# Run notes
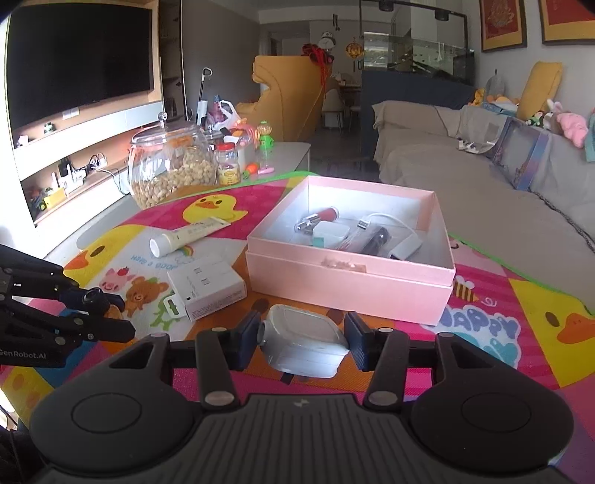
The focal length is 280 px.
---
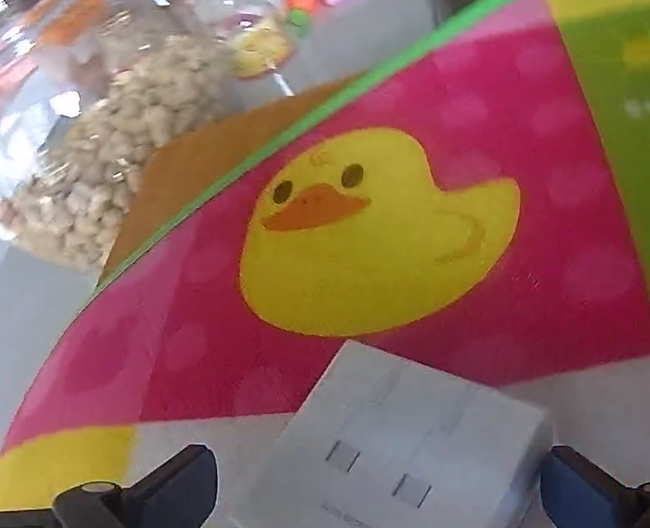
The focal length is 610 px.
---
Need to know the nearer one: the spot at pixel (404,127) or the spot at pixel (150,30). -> The spot at pixel (404,127)
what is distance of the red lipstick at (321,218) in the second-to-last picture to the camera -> Around 40 cm
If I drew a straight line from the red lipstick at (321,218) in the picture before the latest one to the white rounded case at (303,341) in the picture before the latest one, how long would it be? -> Around 30 cm
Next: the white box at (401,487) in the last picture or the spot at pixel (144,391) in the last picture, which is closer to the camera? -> The white box at (401,487) in the last picture
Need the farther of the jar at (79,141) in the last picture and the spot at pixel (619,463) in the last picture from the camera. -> The jar at (79,141) in the last picture
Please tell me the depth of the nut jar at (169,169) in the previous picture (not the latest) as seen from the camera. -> Around 68 cm
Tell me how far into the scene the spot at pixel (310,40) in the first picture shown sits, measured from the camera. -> Around 443 cm
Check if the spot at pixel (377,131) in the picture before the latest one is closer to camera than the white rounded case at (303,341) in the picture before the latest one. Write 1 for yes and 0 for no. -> 0
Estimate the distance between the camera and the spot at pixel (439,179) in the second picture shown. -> Around 25 cm
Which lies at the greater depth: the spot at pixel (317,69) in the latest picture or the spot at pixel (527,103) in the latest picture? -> The spot at pixel (317,69) in the latest picture
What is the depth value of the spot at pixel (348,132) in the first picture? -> Around 361 cm
